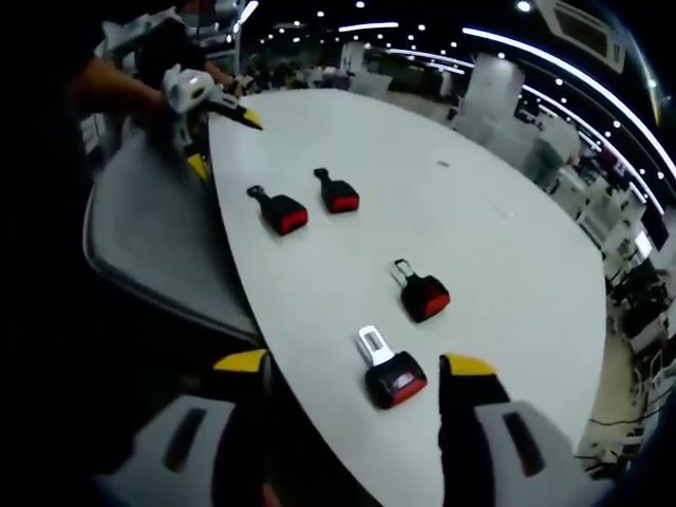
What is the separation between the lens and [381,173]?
482mm

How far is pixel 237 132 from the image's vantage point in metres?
0.62

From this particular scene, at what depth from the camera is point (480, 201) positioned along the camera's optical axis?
478mm

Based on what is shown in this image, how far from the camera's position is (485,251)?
1.153ft

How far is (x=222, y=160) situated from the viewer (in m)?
0.47

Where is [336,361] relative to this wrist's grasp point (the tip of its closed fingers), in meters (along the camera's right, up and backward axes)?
(-0.012, -0.043, -0.085)

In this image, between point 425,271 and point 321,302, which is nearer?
point 321,302

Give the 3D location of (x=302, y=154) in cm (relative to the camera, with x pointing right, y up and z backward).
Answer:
(-10.3, 26.1, -51.0)

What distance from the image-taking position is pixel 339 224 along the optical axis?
347mm

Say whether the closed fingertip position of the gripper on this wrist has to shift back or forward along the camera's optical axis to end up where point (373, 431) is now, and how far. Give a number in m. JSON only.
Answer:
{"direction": "forward", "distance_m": 0.040}

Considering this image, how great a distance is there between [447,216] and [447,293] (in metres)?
0.21

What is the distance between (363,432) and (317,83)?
5.18 metres

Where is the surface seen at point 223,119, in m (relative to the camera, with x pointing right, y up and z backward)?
(-0.543, 0.627, -0.756)

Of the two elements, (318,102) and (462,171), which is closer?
(462,171)

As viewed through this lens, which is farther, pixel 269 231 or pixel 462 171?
pixel 462 171

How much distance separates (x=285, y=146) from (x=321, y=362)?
0.55m

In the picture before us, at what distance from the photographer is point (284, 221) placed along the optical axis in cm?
29.9

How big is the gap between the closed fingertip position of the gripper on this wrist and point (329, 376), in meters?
0.09

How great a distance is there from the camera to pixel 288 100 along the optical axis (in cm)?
105.2

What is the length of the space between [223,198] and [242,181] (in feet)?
0.21

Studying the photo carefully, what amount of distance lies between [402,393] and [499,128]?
1.82 meters

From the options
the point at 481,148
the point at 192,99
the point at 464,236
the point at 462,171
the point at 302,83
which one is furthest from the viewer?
the point at 302,83

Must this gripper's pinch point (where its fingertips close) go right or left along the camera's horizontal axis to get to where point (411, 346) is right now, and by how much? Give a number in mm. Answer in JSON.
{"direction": "right", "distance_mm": 71}

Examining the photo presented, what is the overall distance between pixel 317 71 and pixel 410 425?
5.31m

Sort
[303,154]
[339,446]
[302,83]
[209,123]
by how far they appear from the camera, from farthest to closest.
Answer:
[302,83]
[209,123]
[303,154]
[339,446]

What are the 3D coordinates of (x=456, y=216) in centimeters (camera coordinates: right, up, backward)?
(23.1, 8.8, -41.2)

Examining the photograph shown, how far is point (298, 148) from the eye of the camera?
0.54 metres
